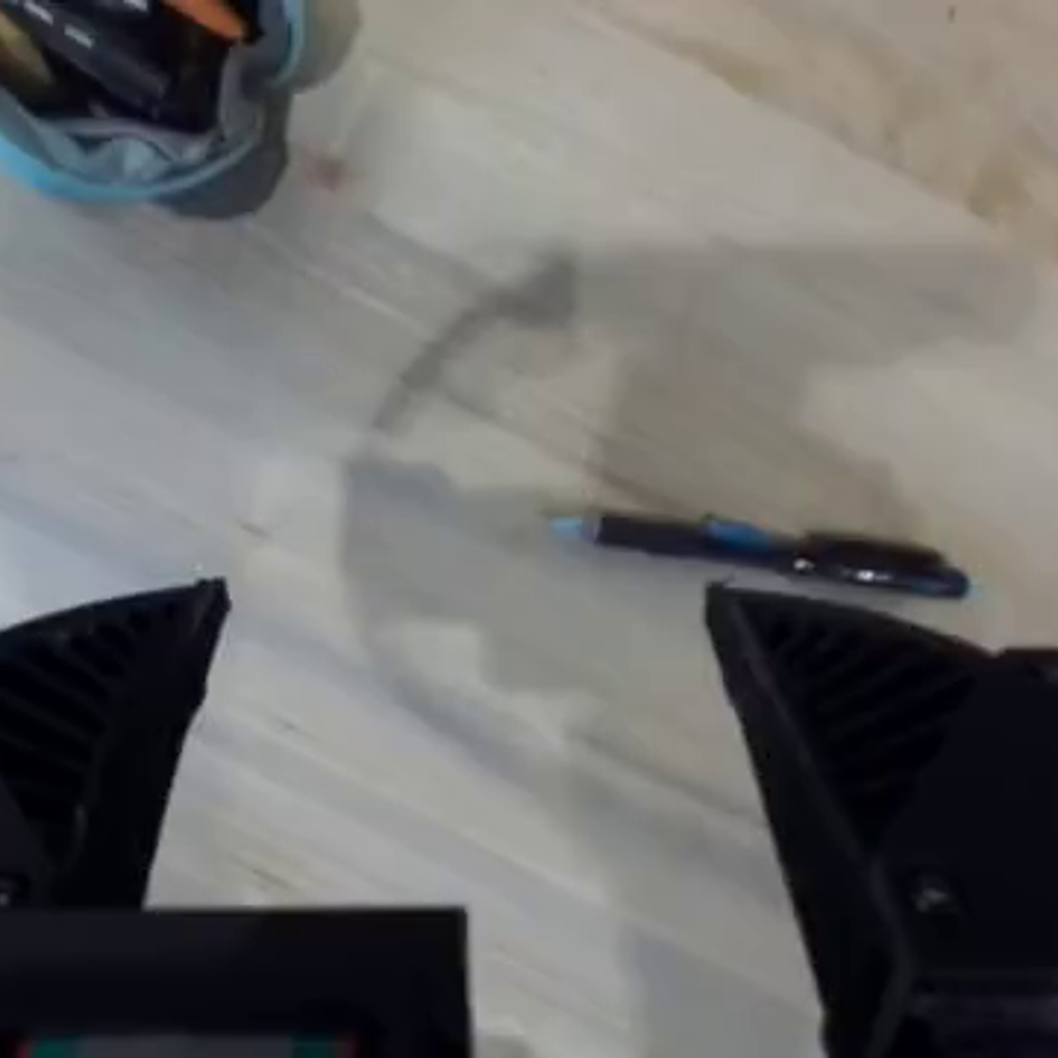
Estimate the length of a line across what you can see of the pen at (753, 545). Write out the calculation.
True size ≈ 14.0 cm
Opposite edges: (557, 517), (964, 576)
Size in pixels = sqrt((964 - 557)^2 + (576 - 517)^2) = 411 px
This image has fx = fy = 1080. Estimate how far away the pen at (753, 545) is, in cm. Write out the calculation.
Distance from the camera = focal length * true size / size in pixels = 1080 * 14.0 / 411 = 36.8 cm
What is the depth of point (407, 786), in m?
0.409
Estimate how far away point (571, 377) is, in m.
0.375
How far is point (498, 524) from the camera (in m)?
0.387
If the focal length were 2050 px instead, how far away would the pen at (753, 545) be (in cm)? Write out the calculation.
Distance from the camera = focal length * true size / size in pixels = 2050 * 14.0 / 411 = 69.8 cm
